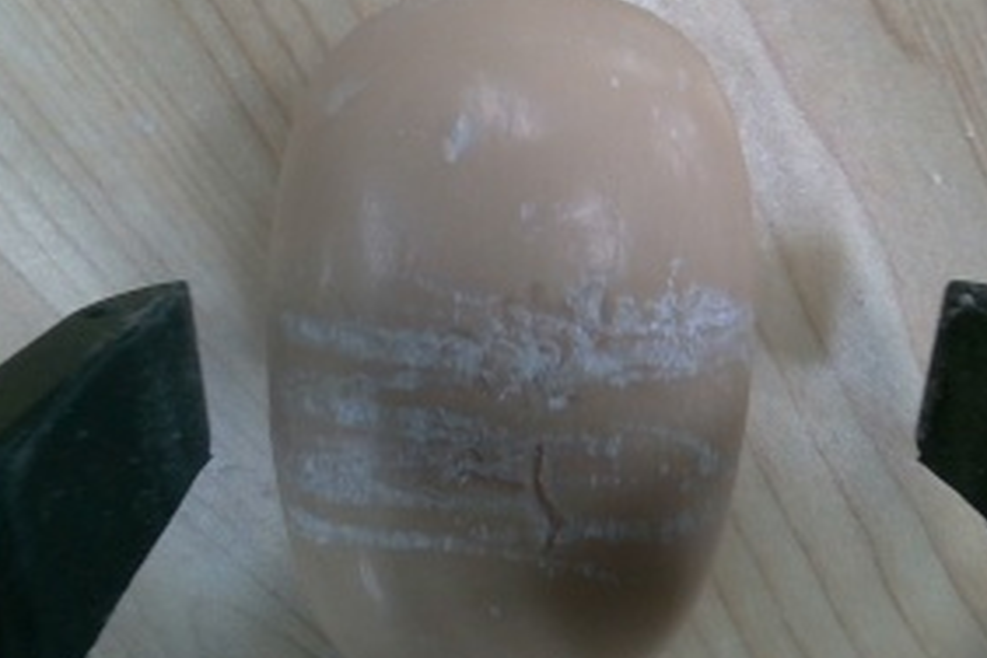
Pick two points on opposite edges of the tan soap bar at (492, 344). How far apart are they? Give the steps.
Actual size ≈ 5.2 cm
Opposite edges: (271, 344), (750, 344)
Size in the image = 750 - 271 = 479 px
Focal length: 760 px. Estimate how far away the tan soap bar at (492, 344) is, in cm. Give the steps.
Depth = focal length · actual size / size in the image = 760 · 5.2 / 479 = 8.3 cm
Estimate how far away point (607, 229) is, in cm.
7.5
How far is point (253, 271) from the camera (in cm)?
10.3
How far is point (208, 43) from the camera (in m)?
0.096
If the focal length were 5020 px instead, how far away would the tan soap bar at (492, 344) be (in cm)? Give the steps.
Depth = focal length · actual size / size in the image = 5020 · 5.2 / 479 = 54.5 cm
